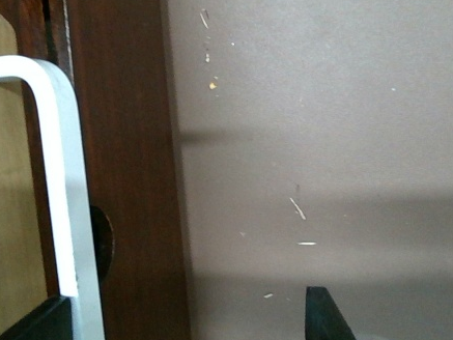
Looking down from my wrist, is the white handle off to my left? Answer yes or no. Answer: Yes.
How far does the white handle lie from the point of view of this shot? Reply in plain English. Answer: Somewhere near 13.5 cm.
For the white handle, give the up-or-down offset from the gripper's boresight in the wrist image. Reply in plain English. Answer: 8.4 cm up relative to the gripper axis.
